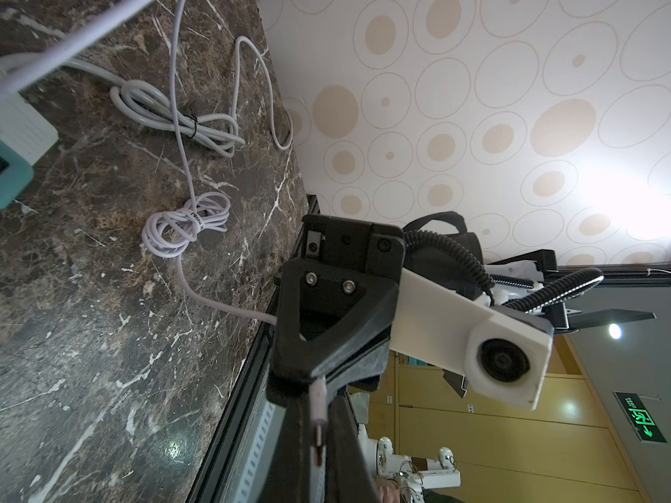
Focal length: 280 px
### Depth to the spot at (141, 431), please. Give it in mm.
About 240 mm

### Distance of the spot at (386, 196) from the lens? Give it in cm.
About 75.0 cm

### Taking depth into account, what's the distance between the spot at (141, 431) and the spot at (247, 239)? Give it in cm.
About 25.2 cm

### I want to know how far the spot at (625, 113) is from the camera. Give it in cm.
About 57.9 cm

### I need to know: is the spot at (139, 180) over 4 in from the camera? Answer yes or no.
Yes

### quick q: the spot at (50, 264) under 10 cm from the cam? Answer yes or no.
No

